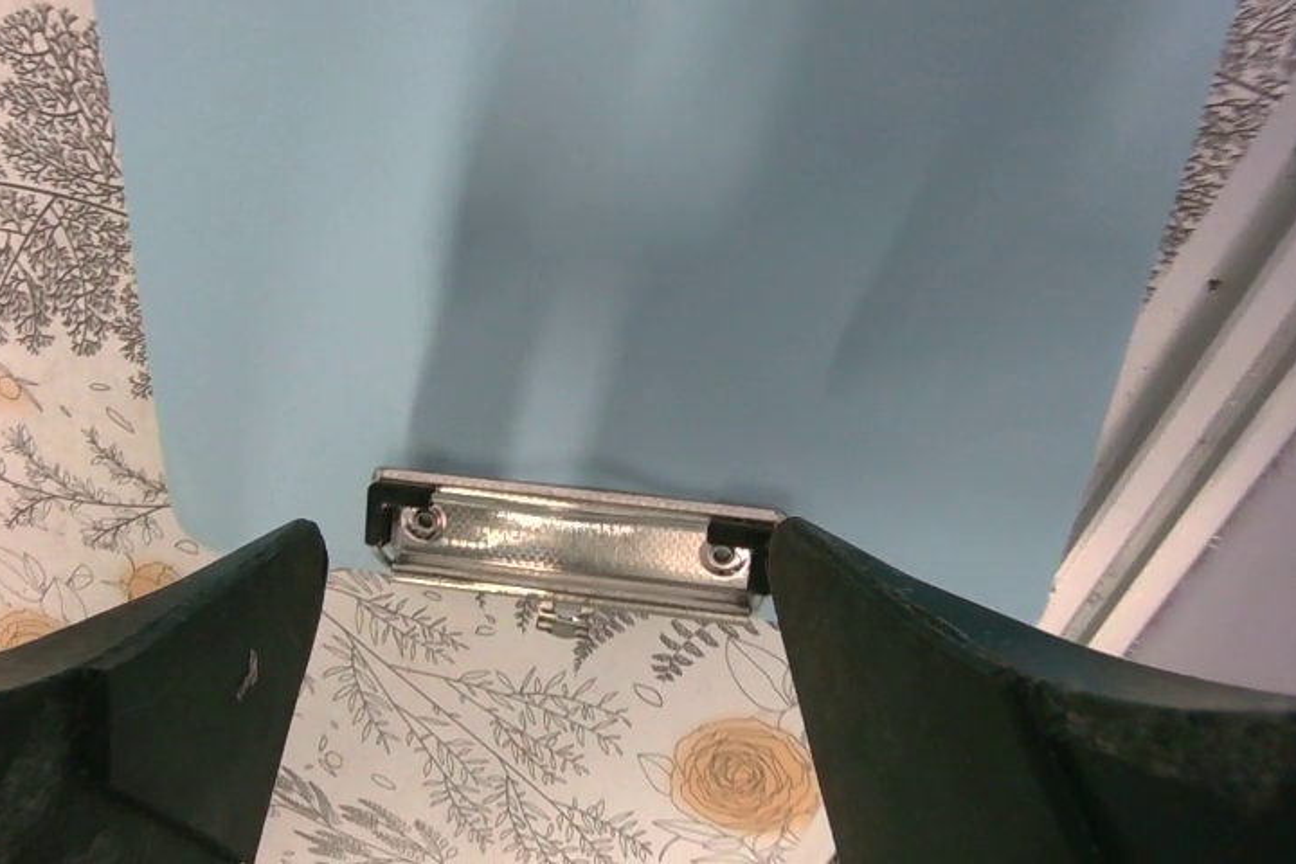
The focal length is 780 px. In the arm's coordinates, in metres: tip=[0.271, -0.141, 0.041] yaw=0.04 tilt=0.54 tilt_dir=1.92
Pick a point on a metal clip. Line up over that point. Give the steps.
Metal clip: at (591, 549)
Going straight down, the gripper lands at: (575, 460)
Offset right in the image ≈ 0.004 m
Offset up in the image ≈ -0.023 m
Image right, in the arm's axes = (cos(yaw), sin(yaw)) = (cos(0.04), sin(0.04)) = (0.999, 0.040)
Image up, in the arm's axes = (-sin(yaw), cos(yaw)) = (-0.040, 0.999)
Move = offset right · image right + offset up · image up = 0.004 · (0.999, 0.040) + (-0.023) · (-0.040, 0.999) = (0.005, -0.023) m
Target = tip + move = (0.271, -0.141) + (0.005, -0.023) = (0.276, -0.164) m
Length of the move = √(0.005² + (-0.023)²) = 0.024 m
Already lined up (within 0.02 m)? 0.024 ≥ 0.02, so no
